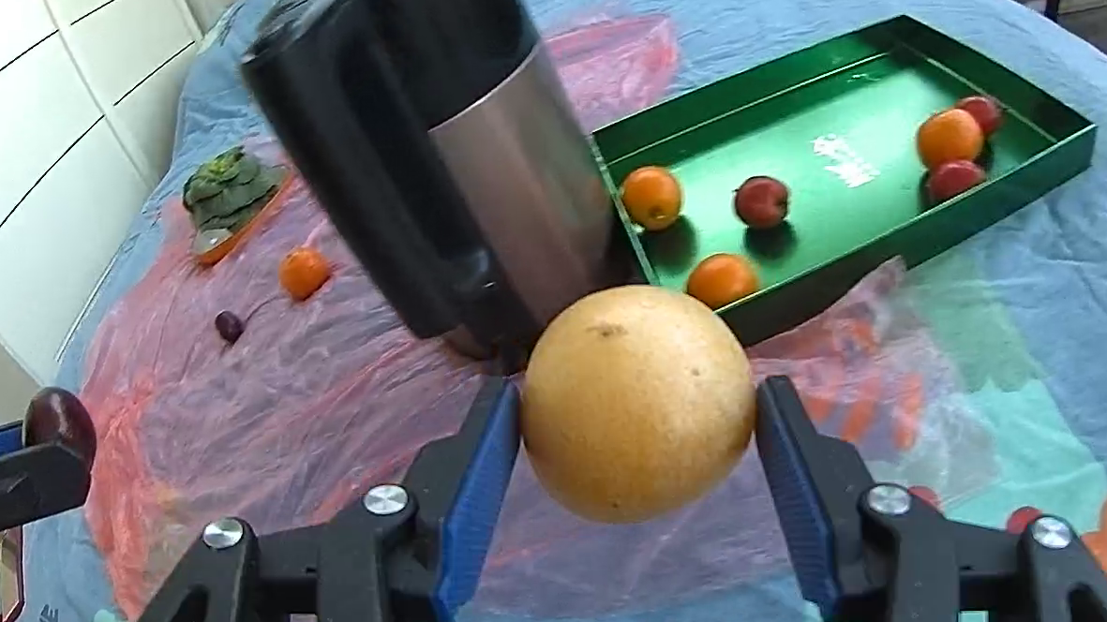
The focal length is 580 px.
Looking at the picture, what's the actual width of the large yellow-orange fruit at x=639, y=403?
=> 4.8 cm
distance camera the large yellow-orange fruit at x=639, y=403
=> 10.3 cm
